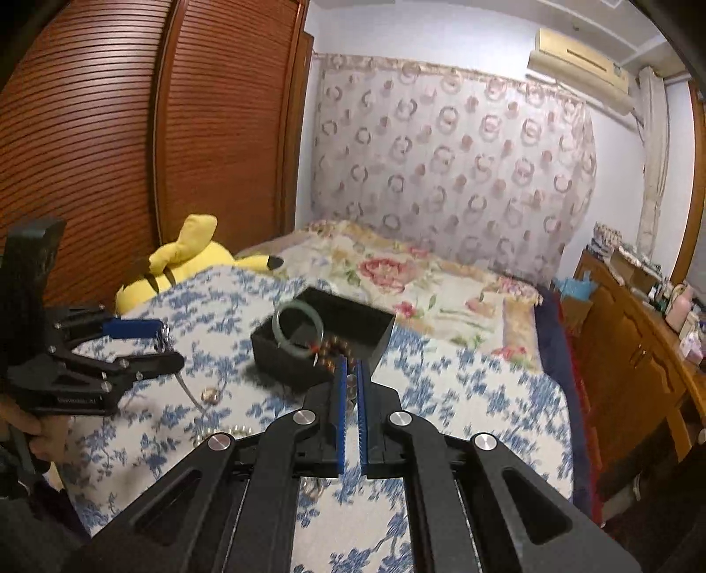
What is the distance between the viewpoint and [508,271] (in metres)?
1.908

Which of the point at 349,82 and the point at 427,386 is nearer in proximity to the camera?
the point at 427,386

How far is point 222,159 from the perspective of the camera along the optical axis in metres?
0.933

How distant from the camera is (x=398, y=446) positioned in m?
0.071

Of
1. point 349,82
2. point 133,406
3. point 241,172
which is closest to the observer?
point 133,406

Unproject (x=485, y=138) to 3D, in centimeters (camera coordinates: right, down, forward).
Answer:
(98.1, -116.1, 156.7)

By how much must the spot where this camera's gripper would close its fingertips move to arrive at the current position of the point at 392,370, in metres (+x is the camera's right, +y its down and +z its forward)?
(0.052, 0.057, 0.206)

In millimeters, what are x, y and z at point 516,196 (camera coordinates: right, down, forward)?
(1227, -749, 1649)

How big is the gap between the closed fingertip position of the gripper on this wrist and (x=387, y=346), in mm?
251

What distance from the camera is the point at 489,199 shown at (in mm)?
1759

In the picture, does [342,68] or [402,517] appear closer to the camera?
[402,517]

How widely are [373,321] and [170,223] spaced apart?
0.883 m

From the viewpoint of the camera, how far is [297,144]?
196.3 centimetres

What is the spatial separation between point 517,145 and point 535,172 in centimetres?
23.7

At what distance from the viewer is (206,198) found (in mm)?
936

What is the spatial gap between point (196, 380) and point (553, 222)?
7.324ft

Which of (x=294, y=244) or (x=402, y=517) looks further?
(x=294, y=244)

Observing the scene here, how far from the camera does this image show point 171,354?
0.159 m

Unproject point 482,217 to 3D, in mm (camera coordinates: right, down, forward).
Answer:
(999, -611, 1843)

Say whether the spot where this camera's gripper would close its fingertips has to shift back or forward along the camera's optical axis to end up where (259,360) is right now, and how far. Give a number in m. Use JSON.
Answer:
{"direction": "forward", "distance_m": 0.169}

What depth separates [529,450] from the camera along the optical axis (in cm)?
23.0

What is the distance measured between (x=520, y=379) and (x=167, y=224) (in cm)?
109.7

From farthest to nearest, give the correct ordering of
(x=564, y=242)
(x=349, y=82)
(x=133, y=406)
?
(x=349, y=82)
(x=564, y=242)
(x=133, y=406)

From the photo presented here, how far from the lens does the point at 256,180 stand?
1.173m

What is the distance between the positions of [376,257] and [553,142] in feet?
5.363

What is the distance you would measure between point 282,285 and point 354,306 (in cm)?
17.5

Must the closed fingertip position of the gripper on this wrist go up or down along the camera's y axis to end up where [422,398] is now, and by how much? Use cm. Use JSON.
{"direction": "down", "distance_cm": 8.4}
